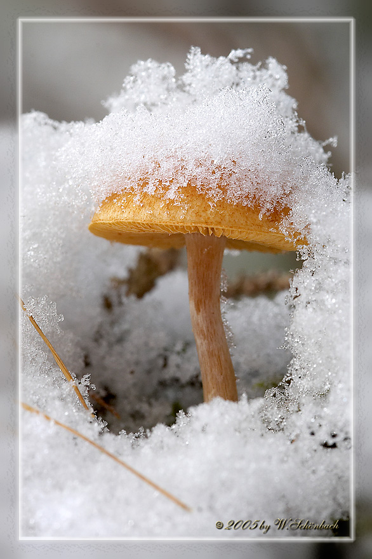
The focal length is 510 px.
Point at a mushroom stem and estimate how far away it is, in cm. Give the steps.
Location: (209, 316)
Edges: (199, 233), (218, 396)
Size in pixels = √((218 − 199)² + (396 − 233)²) = 164 px
Physical size ≈ 3.6 cm
Distance from the camera = focal length × physical size ÷ size in pixels = 510 × 3.6 ÷ 164 = 11.2 cm
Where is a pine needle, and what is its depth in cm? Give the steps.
Location: (110, 455)
Edges: (21, 402), (190, 509)
Size in pixels = √((190 − 21)² + (509 − 402)²) = 200 px
Physical size ≈ 3.2 cm
Distance from the camera = focal length × physical size ÷ size in pixels = 510 × 3.2 ÷ 200 = 8.2 cm
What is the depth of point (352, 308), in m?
0.10
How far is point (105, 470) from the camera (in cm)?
8.6
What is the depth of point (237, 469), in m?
0.08
